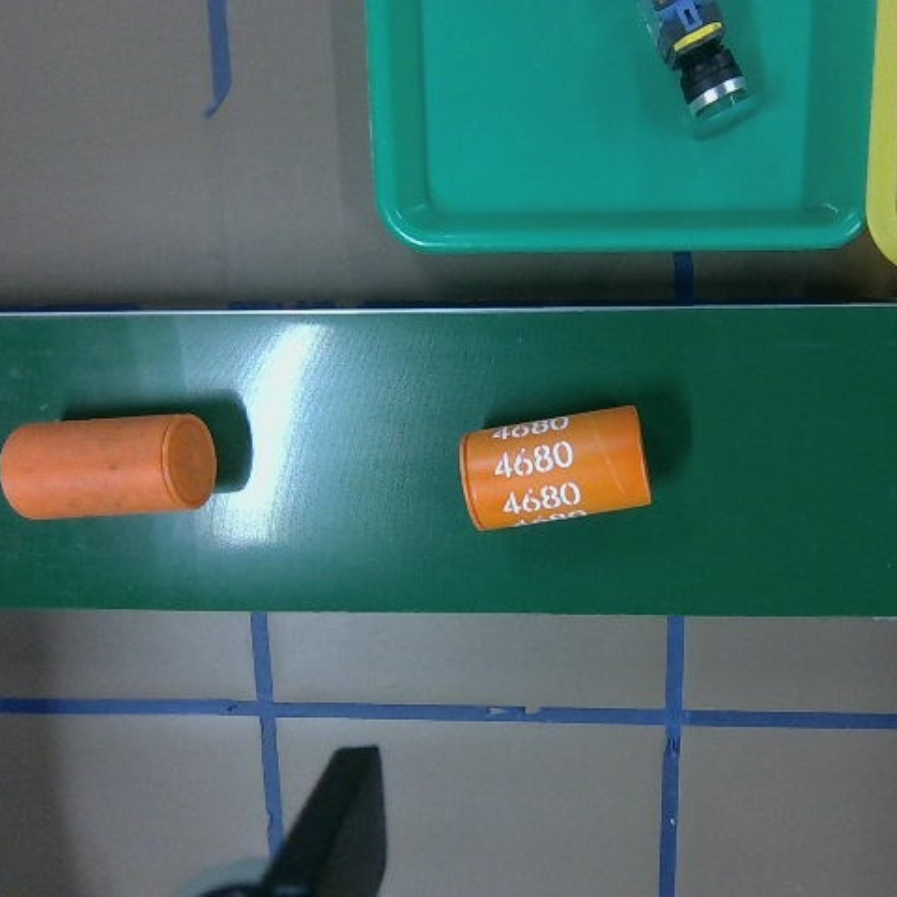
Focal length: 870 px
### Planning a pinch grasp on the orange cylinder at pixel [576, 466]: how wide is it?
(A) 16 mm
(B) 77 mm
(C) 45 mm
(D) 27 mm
C

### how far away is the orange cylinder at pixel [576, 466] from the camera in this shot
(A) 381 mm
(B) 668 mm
A

